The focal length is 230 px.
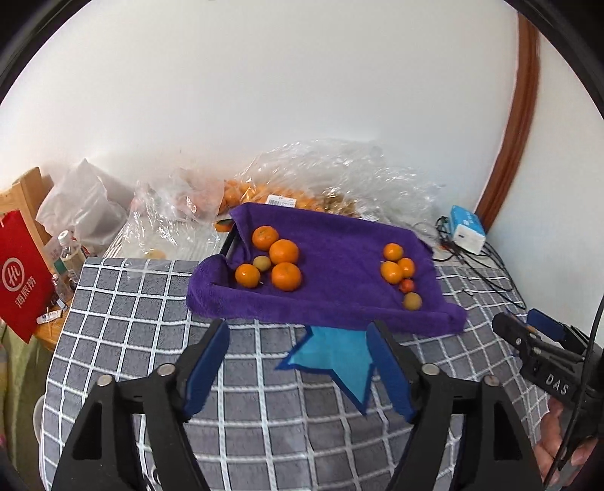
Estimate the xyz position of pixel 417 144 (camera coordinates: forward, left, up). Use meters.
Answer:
(0.461, -0.292, 0.289)

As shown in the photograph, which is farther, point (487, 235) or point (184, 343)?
point (487, 235)

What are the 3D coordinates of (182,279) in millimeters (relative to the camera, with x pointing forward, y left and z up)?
(296, 162, -24)

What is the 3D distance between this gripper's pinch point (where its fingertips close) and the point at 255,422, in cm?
13.8

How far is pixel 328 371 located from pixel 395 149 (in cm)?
49.7

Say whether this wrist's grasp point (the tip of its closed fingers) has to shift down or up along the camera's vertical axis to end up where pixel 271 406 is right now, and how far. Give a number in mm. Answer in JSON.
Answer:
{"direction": "down", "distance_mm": 110}

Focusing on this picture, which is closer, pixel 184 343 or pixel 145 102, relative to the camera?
pixel 184 343

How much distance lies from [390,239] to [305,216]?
0.167 metres

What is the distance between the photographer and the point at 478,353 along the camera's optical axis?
0.258 m

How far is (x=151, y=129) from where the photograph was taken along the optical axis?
1.290ft

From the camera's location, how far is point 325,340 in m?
0.266

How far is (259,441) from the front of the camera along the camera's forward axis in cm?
16.8

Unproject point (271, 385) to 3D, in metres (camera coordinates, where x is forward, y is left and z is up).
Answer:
(0.217, 0.028, -0.128)

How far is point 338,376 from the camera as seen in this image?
0.234 m

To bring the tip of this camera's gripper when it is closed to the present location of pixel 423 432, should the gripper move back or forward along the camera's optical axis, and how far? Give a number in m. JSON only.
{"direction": "back", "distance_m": 0.087}

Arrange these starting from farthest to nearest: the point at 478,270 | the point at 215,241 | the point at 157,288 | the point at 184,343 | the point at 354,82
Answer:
the point at 478,270, the point at 354,82, the point at 215,241, the point at 157,288, the point at 184,343

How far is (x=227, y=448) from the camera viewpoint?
0.513 feet

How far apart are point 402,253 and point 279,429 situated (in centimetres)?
32.8

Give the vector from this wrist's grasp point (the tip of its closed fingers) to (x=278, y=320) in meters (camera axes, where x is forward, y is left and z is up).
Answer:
(0.140, 0.024, -0.035)

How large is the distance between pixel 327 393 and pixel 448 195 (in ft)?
2.046

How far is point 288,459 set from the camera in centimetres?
15.7

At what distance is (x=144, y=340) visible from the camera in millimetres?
222

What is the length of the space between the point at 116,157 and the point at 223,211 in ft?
1.184

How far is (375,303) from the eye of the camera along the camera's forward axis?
312 millimetres

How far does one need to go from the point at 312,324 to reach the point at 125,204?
594 mm

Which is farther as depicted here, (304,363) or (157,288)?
(157,288)

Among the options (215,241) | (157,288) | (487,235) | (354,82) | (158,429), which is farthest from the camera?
(487,235)
